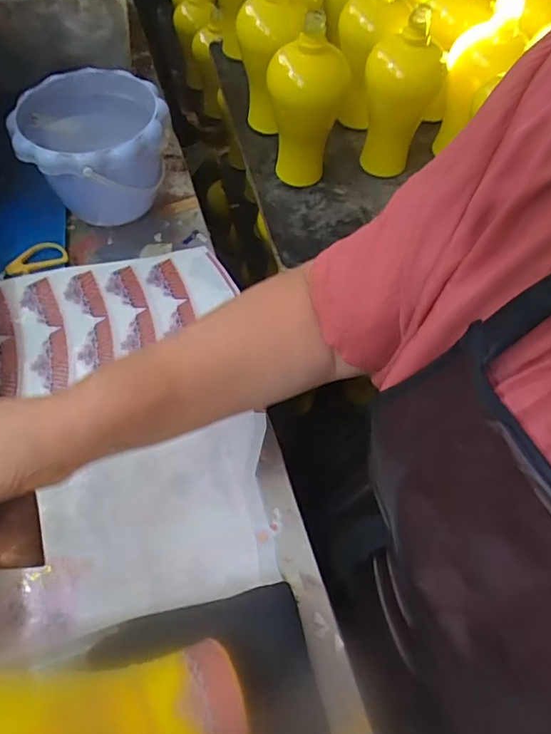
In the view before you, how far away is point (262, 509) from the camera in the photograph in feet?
1.422

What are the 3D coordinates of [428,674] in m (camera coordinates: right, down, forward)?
(0.097, 0.197, 0.328)

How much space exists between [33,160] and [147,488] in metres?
0.346

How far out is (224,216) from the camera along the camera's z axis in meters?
1.268

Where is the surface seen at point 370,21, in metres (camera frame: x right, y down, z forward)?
(0.131, -0.478, 0.721)

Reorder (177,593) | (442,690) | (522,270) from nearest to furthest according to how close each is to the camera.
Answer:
(522,270), (442,690), (177,593)

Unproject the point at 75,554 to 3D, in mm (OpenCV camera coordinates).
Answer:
(-159, 150, 409)

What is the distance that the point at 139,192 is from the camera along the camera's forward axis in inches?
21.84

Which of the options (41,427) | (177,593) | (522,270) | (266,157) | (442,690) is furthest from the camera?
(266,157)

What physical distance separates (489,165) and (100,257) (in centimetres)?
45.5

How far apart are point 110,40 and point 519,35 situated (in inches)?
21.62

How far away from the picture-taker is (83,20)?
0.694 meters

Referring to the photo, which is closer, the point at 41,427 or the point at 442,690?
the point at 41,427

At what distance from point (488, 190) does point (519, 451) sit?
124mm

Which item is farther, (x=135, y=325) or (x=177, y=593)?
(x=135, y=325)

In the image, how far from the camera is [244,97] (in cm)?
97.5

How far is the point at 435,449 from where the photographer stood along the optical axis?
278 mm

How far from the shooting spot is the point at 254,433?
0.455m

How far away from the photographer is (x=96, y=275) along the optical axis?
0.565 meters

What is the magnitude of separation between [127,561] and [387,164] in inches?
25.03

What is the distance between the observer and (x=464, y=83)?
67.3cm

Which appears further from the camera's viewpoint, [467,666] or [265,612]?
[265,612]

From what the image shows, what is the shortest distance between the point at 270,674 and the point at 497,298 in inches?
9.73
